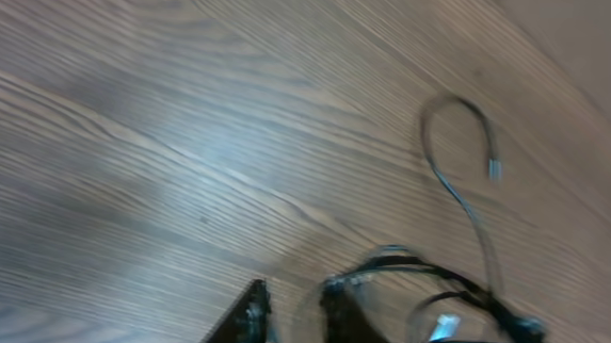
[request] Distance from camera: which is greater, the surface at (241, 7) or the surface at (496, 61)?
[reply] The surface at (496, 61).
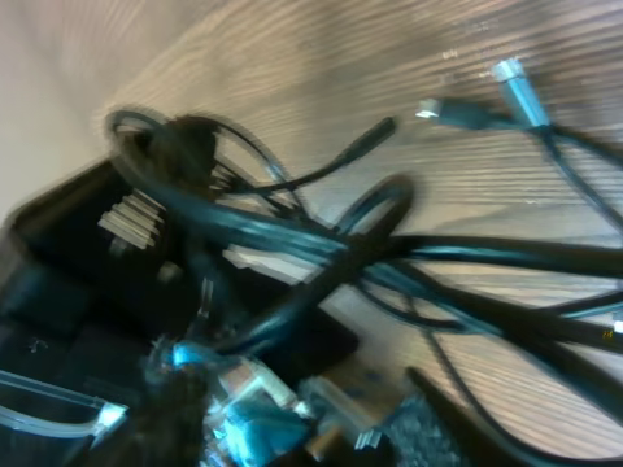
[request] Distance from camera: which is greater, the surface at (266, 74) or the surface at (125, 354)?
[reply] The surface at (266, 74).
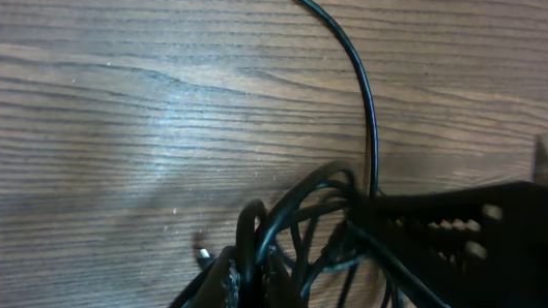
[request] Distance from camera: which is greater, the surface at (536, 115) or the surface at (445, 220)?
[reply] The surface at (536, 115).
